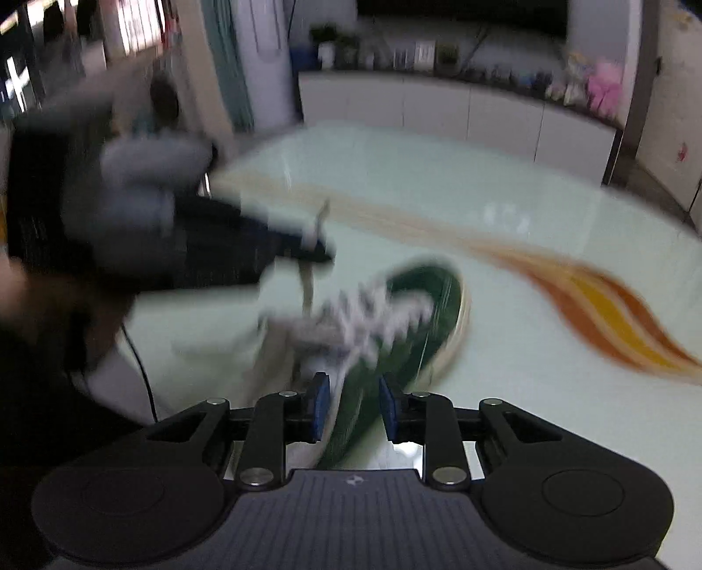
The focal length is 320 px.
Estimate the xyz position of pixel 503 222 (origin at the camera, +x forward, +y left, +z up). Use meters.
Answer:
(0.425, -0.213, 0.118)

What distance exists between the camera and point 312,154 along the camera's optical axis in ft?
1.964

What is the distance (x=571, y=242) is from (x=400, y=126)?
175.7cm

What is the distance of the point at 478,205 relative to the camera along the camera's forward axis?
453 mm

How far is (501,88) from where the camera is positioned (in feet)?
4.418

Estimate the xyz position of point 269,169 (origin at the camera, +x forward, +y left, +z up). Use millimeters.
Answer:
(569, 159, 254)

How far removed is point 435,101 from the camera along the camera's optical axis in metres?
1.593

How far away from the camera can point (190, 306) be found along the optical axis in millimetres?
364

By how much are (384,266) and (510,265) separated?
0.513 ft

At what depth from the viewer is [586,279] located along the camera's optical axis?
0.348 m

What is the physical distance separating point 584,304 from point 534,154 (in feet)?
5.384

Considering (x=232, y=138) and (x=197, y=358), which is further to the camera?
(x=232, y=138)

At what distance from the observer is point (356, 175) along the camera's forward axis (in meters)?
0.527

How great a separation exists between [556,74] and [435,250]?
1953 millimetres

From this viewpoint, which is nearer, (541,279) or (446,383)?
(446,383)

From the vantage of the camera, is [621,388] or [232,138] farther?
[232,138]

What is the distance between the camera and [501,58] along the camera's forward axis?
1.445m
